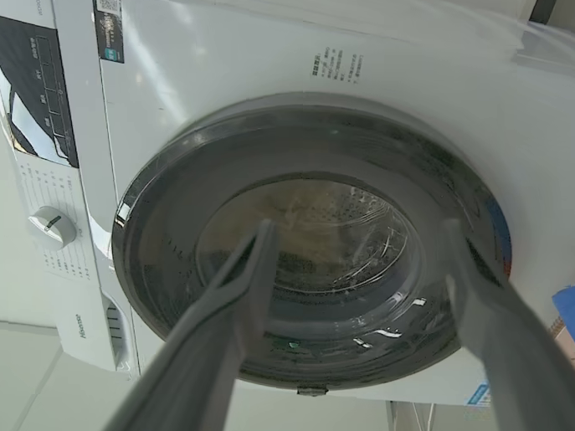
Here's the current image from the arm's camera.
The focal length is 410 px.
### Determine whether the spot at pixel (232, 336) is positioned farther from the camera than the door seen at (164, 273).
No.

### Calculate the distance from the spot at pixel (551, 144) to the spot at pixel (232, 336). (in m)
0.467 meters.

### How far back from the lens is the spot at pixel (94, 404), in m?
1.427 meters.

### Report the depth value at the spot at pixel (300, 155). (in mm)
422 millimeters.

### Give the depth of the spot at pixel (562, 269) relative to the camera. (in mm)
527 millimeters.

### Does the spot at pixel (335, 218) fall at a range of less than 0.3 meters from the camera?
No.

